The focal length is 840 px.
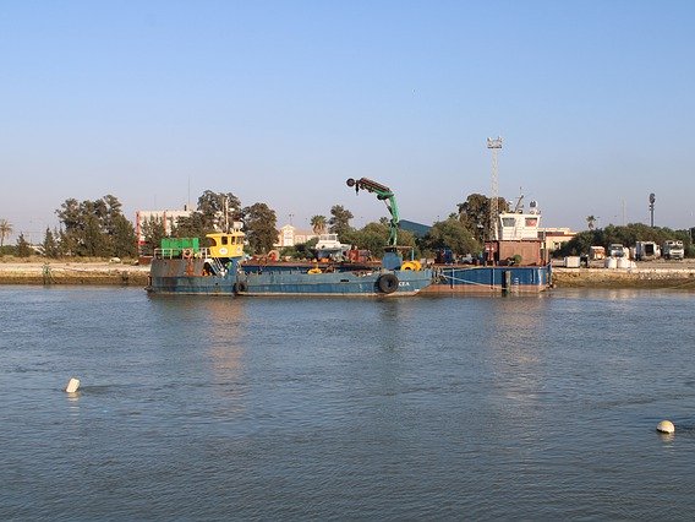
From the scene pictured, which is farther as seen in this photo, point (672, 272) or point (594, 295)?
point (672, 272)

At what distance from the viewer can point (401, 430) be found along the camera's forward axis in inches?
669

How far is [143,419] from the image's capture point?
59.1ft

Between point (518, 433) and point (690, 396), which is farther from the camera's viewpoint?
point (690, 396)

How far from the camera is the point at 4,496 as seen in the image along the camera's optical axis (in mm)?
13212

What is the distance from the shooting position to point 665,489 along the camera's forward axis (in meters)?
13.3

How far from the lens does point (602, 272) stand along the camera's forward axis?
207 feet

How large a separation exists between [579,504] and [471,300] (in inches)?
1466

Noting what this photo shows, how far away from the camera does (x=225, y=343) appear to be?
3057 centimetres

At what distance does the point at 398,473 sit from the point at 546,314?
91.7ft

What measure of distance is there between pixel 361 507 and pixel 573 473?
12.6 feet

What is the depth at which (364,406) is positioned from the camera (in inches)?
758

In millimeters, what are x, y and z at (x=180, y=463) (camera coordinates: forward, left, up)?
(14772, 2908, -3528)

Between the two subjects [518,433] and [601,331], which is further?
[601,331]

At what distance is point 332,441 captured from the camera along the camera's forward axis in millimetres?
16148

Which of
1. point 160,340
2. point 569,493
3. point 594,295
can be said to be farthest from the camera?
point 594,295

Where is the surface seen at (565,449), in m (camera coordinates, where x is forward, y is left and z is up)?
(15.49, -4.02, -3.46)

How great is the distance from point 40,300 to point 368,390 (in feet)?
116

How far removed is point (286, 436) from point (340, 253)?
49712 mm

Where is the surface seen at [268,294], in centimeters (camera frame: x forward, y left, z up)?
(5256, 490, -209)

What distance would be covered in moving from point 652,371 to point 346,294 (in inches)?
1168

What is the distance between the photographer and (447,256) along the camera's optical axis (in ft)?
202

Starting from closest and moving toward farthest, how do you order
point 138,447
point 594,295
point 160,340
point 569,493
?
point 569,493
point 138,447
point 160,340
point 594,295
